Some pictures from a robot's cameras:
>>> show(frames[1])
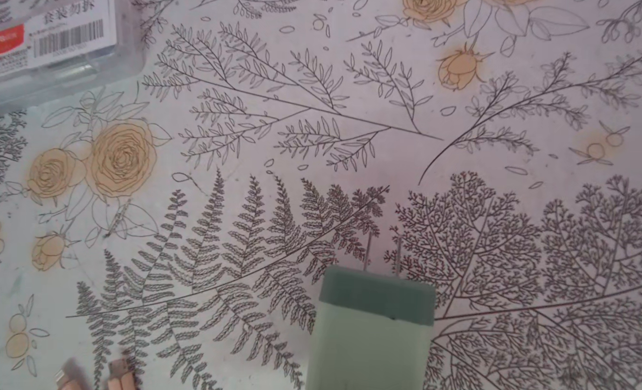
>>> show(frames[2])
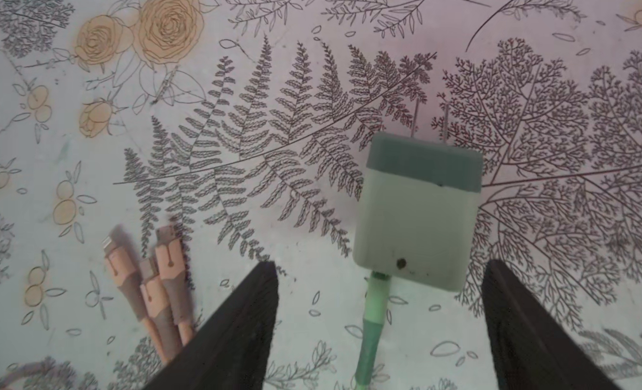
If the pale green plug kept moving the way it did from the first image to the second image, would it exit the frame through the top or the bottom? the top
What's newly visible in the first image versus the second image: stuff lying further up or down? up
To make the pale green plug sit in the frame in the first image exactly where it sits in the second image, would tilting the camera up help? no
